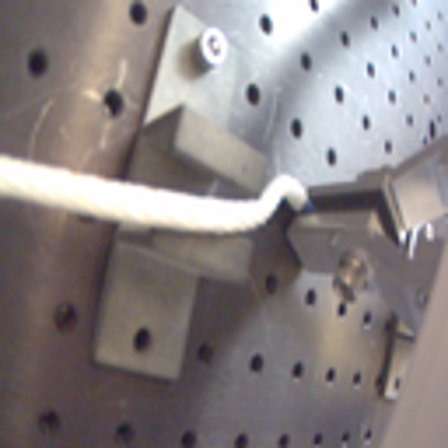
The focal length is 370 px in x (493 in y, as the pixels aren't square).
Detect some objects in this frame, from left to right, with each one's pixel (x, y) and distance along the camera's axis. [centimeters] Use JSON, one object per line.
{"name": "gray metal bracket", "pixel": [148, 295], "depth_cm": 10.8}
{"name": "silver screw", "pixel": [211, 50], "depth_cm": 11.8}
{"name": "gray metal bracket", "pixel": [400, 341], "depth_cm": 20.1}

